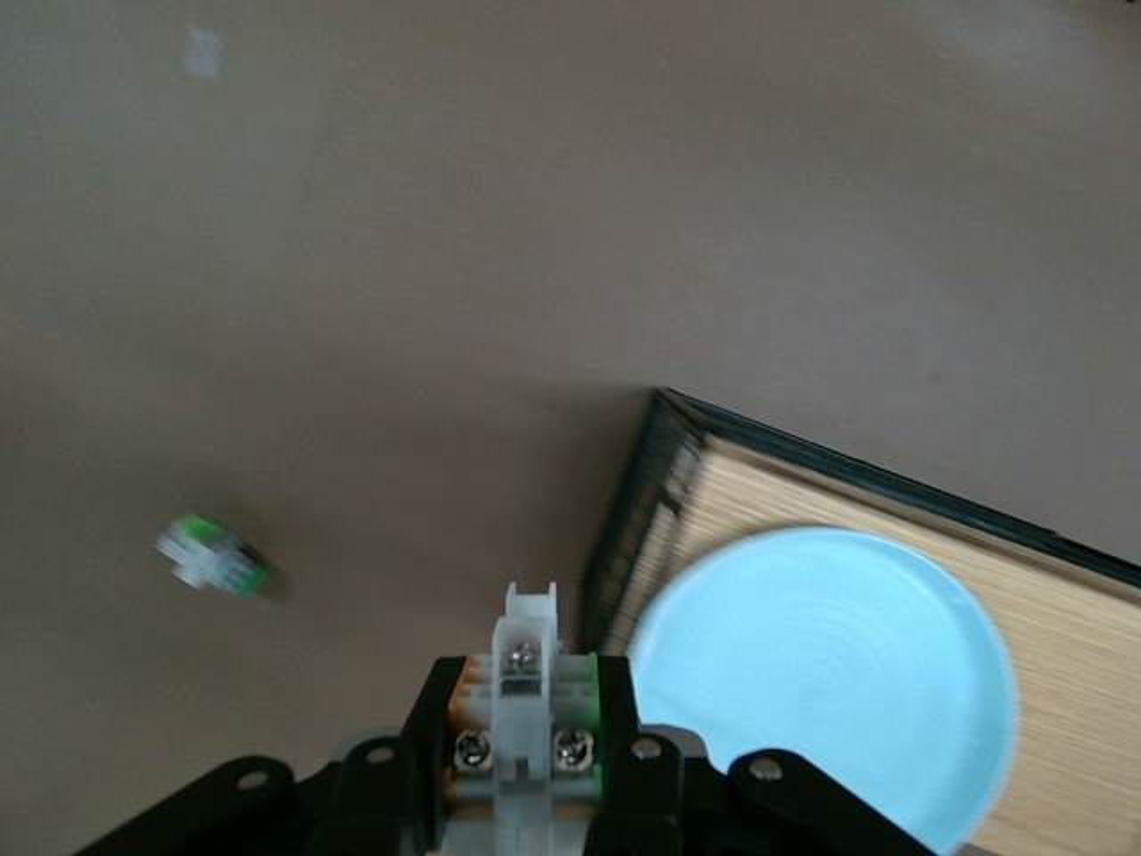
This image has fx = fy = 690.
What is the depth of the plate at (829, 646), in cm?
31.1
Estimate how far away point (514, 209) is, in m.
0.47
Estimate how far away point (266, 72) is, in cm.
46.3
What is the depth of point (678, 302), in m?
0.47
